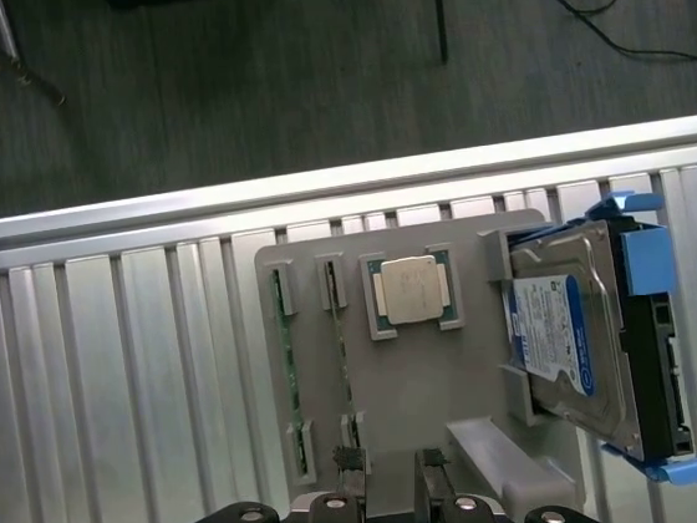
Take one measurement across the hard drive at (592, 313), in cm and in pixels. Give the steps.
Physical span ≈ 10.2 cm
Edge pixels: (583, 220), (606, 442)
Span in pixels = √((606 - 583)² + (442 - 220)²) = 223 px
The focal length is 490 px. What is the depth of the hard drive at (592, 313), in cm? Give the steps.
Depth = focal length × physical span / span in pixels = 490 × 10.2 / 223 = 22.4 cm
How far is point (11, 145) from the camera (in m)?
1.177
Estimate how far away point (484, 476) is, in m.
0.249
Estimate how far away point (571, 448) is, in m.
0.347
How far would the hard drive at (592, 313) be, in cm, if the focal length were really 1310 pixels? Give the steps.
Depth = focal length × physical span / span in pixels = 1310 × 10.2 / 223 = 59.9 cm
